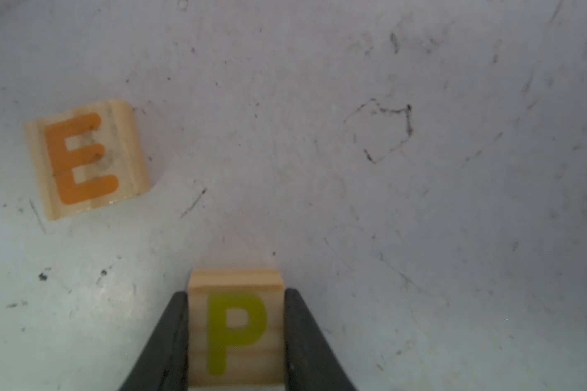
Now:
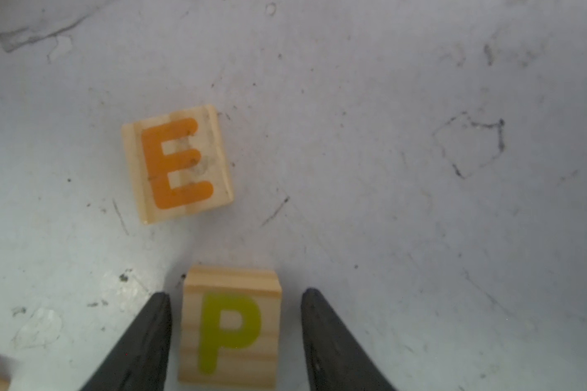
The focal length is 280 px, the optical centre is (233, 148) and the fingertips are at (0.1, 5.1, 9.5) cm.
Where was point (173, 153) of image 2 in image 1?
[77, 148]
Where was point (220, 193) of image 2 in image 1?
[126, 186]
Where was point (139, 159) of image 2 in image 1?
[43, 156]
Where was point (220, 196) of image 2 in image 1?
[126, 189]
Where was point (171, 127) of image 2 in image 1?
[74, 122]
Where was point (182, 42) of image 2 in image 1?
[95, 39]
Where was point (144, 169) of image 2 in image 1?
[48, 165]
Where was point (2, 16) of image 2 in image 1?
out of view
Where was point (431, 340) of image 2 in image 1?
[349, 321]
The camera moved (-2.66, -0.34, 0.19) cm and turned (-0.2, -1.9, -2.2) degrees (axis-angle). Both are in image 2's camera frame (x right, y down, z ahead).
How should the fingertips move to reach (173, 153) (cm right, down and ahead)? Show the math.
In image 1: (77, 148)
Lens distortion: small
Corrected for the turn = (77, 148) rotated by (0.2, 1.9, 2.2) degrees = (89, 141)
Disparity in x = 89 − 173 = -84 px
Pixels from centre = 89 − 233 = -144 px
Depth = (focal length × move right − pixels from centre × move ahead) ÷ disparity = (280 × (-2.66) − (-144) × 0.19) ÷ (-84) = (-744.8 − (-27.36)) ÷ (-84) = -717.44 ÷ (-84) = 8.5 cm
Right of the camera = (x − centre x) × depth ÷ focal length = (173 − 233) × 8.5 ÷ 280 = -1.8 cm
Down from the camera = (y − centre y) × depth ÷ focal length = (153 − 148) × 8.5 ÷ 280 = 0.2 cm
Offset = (right, down, depth) − fingertips = (-1.8, 0.2, 8.5) − (0.1, 5.1, 9.5) = (-1.9, -4.9, -1.0) cm
Between the fingers? no
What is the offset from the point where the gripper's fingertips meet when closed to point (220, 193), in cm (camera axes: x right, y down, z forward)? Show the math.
In image 1: (126, 186)
Lens distortion: small
Corrected for the turn = (126, 186) rotated by (0.2, 1.9, 2.2) degrees = (135, 181)
Disparity in x = 135 − 220 = -85 px
Pixels from centre = 135 − 233 = -98 px
Depth = (focal length × move right − pixels from centre × move ahead) ÷ disparity = (280 × (-2.66) − (-98) × 0.19) ÷ (-85) = (-744.8 − (-18.62)) ÷ (-85) = -726.18 ÷ (-85) = 8.5 cm
Right of the camera = (x − centre x) × depth ÷ focal length = (220 − 233) × 8.5 ÷ 280 = -0.4 cm
Down from the camera = (y − centre y) × depth ÷ focal length = (193 − 148) × 8.5 ÷ 280 = 1.4 cm
Offset = (right, down, depth) − fingertips = (-0.4, 1.4, 8.5) − (0.1, 5.1, 9.5) = (-0.5, -3.7, -1.0) cm
Between the fingers? no
